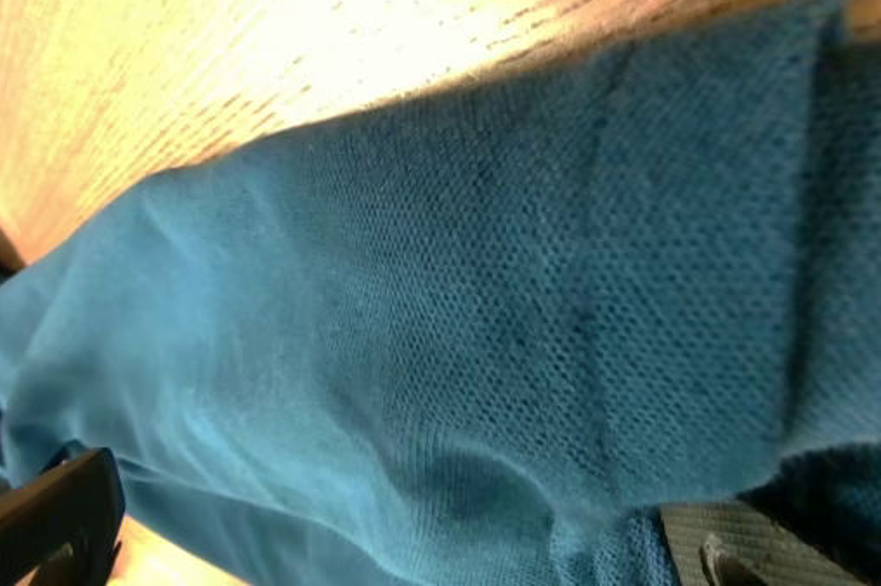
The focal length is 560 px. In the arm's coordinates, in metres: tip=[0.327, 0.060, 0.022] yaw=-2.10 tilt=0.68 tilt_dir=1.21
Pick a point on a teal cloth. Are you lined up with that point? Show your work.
Teal cloth: at (531, 306)
Where the gripper would land if lowered vertically: (446, 434)
Error right in the picture: about 0.012 m
Error up in the picture: about 0.031 m
Picture right, in the arm's axes = (cos(yaw), sin(yaw)) = (cos(-2.10), sin(-2.10)) = (-0.505, -0.863)
Picture up, in the arm's axes = (-sin(yaw), cos(yaw)) = (0.863, -0.505)
Move = error right * picture right + error up * picture up = 0.012 * (-0.505, -0.863) + 0.031 * (0.863, -0.505) = (0.021, -0.026) m
Goal = tip + move = (0.327, 0.060) + (0.021, -0.026) = (0.348, 0.034) m
Length of the move = sqrt(0.021^2 + (-0.026)^2) = 0.033 m
Lined up (within 0.02 m)? 0.033 >= 0.02, so no
